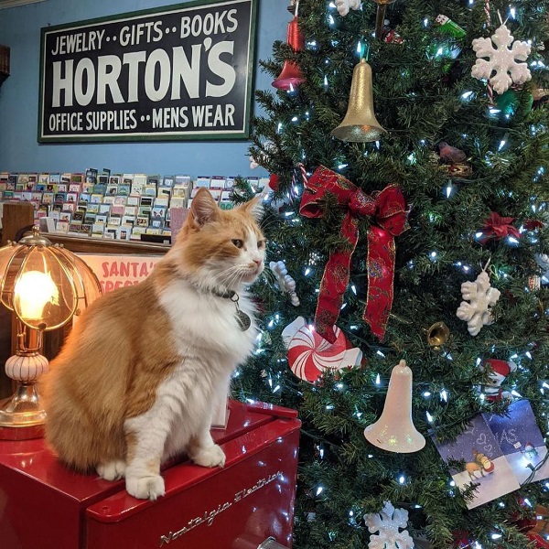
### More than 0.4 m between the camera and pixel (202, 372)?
Yep

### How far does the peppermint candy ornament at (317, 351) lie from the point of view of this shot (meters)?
I'd estimate 1.27 m.

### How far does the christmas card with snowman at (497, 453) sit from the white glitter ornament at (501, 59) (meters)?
Looks like 0.65 m.

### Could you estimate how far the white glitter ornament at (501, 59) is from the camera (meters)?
It's roughly 1.15 m from the lens.

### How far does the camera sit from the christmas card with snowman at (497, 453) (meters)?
Its depth is about 1.24 m.

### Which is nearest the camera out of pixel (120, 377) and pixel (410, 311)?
That would be pixel (120, 377).

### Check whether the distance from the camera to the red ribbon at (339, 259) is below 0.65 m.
Nope

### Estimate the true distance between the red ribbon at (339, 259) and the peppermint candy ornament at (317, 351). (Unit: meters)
It's about 0.17 m.

